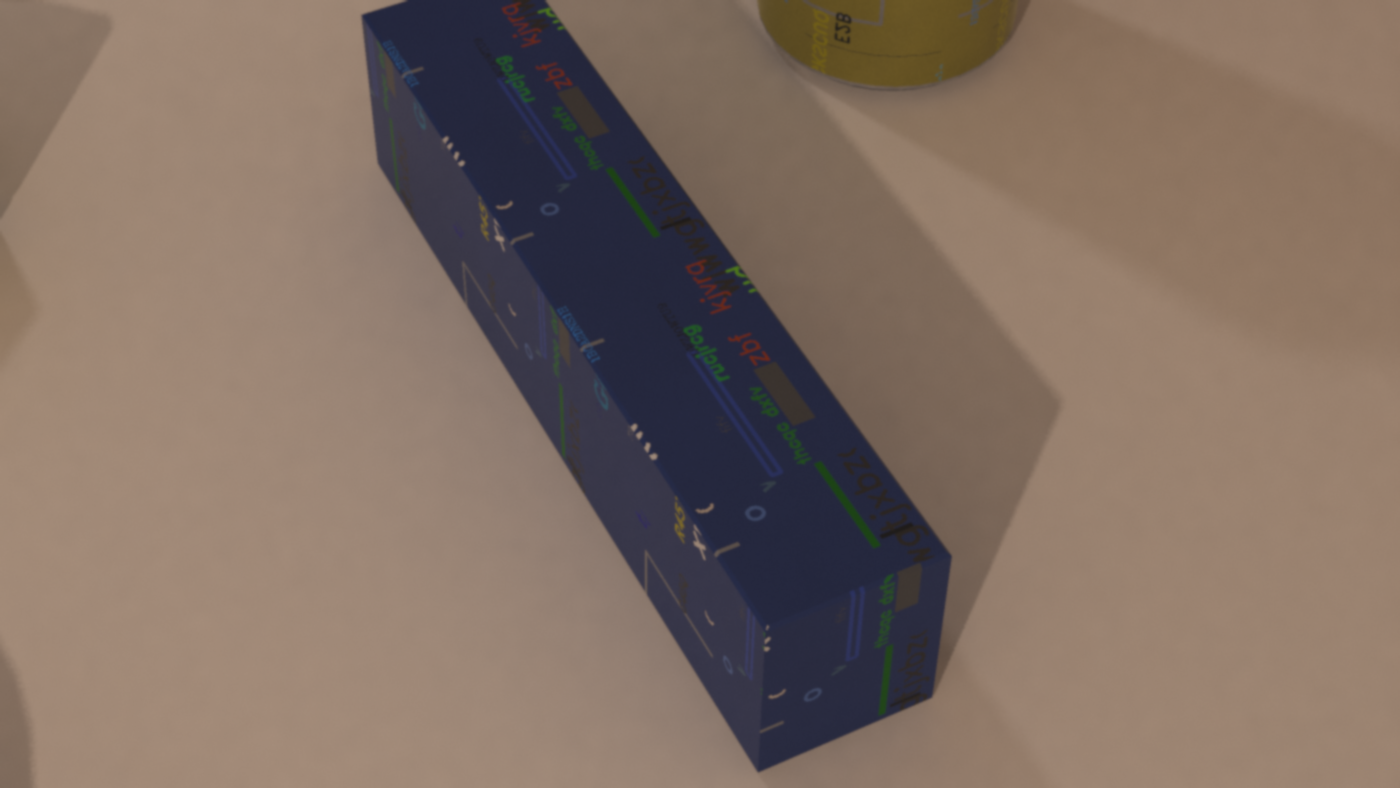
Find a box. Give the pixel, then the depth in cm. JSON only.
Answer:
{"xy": [659, 376], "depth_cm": 50.9}

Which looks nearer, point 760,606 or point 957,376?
point 760,606

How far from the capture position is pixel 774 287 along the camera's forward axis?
592mm

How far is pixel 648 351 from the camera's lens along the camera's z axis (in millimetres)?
513

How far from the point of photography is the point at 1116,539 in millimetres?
543

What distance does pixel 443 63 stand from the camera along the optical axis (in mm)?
570

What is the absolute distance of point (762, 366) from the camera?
51.1 cm

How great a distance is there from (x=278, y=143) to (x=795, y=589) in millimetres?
215

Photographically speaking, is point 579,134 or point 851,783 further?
point 579,134

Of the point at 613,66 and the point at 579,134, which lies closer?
the point at 579,134

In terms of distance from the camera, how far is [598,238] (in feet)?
1.75

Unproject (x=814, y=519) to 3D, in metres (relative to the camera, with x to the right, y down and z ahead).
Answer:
(0.022, 0.024, 0.485)

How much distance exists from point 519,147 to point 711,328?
67mm

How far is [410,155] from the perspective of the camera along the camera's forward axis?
585 mm

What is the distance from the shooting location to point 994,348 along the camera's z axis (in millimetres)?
580

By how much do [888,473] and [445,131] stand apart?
0.13 meters

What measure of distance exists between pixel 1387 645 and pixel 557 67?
21.8 centimetres

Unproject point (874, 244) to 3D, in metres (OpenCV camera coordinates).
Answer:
(0.041, -0.035, 0.602)
